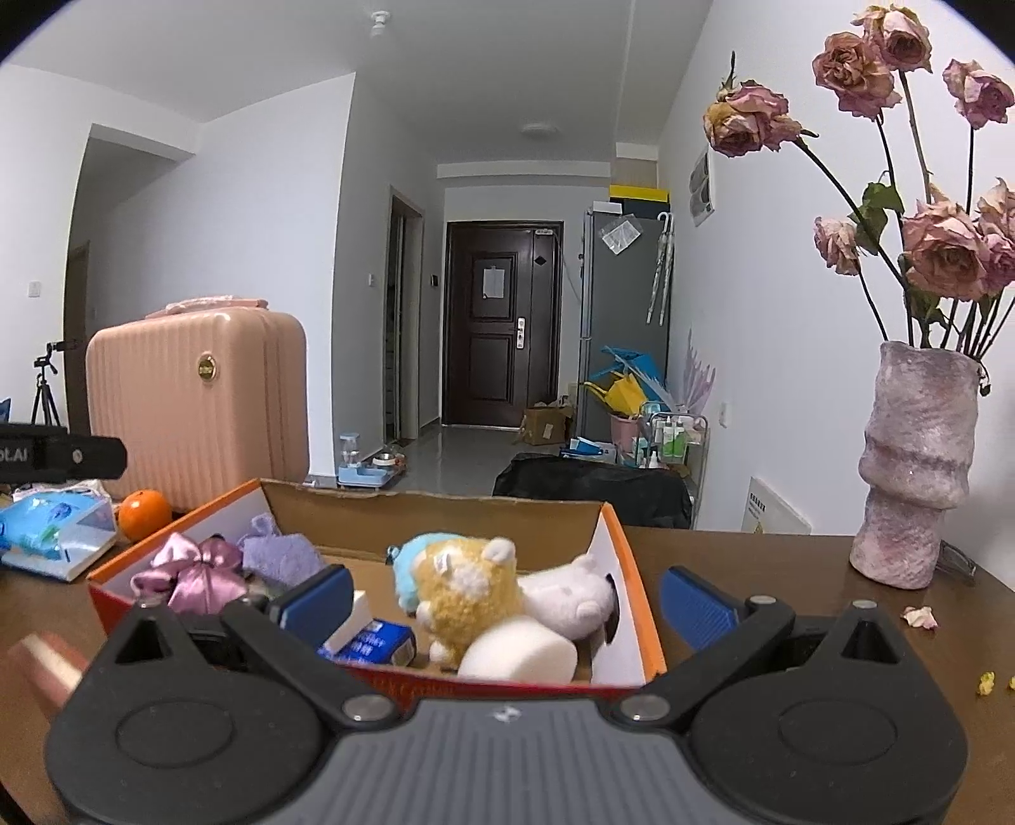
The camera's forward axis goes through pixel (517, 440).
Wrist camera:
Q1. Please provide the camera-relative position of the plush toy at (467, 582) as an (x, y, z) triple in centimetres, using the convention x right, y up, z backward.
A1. [-2.0, -5.9, -22.0]

